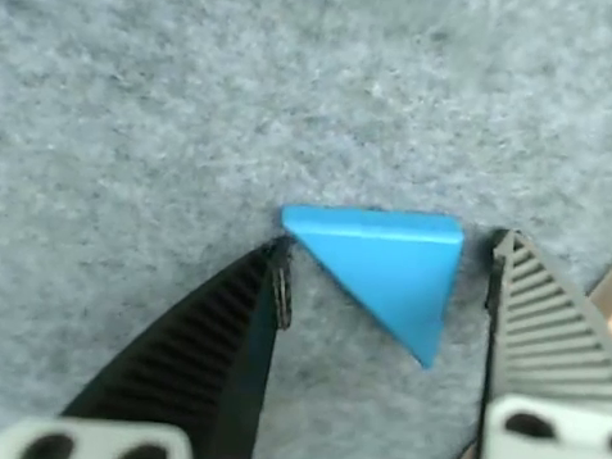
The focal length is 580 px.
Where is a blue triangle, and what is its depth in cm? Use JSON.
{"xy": [393, 260], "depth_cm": 11.2}
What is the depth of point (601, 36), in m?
0.100
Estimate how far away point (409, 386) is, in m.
0.138
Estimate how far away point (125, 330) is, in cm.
13.1
